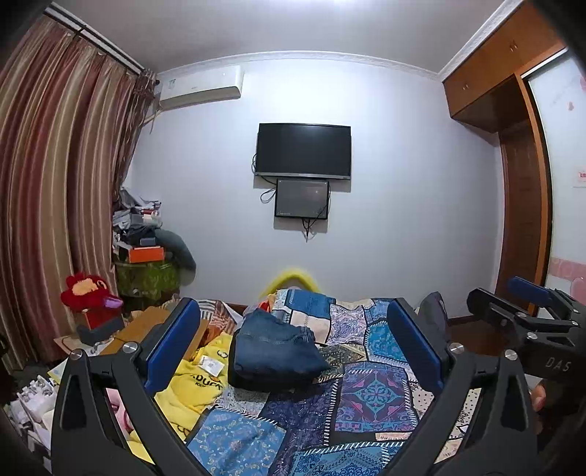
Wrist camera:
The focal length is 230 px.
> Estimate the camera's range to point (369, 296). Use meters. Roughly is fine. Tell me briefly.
Maybe 1.7 metres.
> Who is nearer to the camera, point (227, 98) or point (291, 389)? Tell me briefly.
Point (291, 389) is closer.
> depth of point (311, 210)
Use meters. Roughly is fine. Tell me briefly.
Depth: 1.6 metres.
